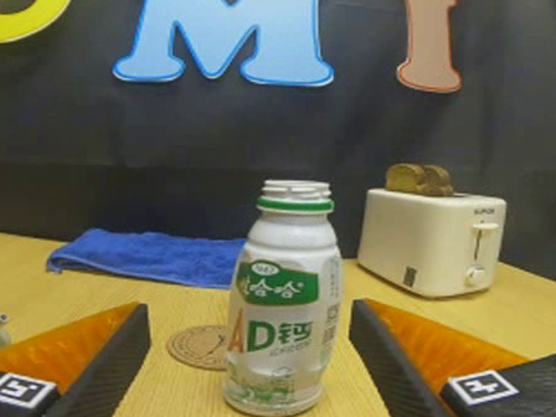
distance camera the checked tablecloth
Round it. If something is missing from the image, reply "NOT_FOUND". NOT_FOUND
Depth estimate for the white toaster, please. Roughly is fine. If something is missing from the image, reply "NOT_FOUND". 469 mm
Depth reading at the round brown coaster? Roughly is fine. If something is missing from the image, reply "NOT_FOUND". 327 mm
